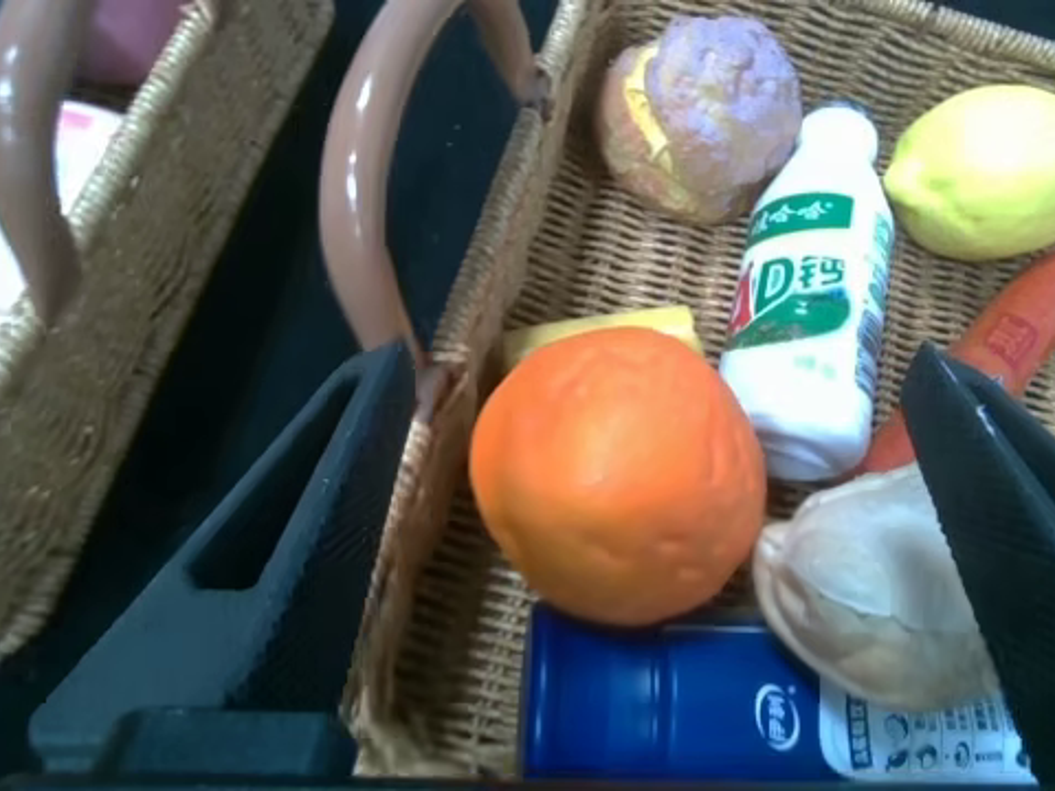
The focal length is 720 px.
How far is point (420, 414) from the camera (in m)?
0.179
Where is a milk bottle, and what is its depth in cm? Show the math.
Pixel: (812, 286)
Endpoints: (739, 282), (885, 301)
Size in the image = √((885 - 739)² + (301 - 282)²) = 147 px
Physical size ≈ 4.8 cm
Distance = focal length × physical size / size in the image = 720 × 4.8 / 147 = 23.5 cm
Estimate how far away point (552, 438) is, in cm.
16.2
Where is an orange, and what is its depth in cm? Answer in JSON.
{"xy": [614, 475], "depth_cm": 15.7}
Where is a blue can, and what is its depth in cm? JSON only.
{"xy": [673, 704], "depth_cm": 17.2}
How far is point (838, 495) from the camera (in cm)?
17.5
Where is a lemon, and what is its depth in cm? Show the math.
Pixel: (998, 170)
Endpoints: (996, 84), (996, 258)
Size in the image = 258 - 84 = 174 px
Physical size ≈ 6.5 cm
Distance = focal length × physical size / size in the image = 720 × 6.5 / 174 = 26.9 cm
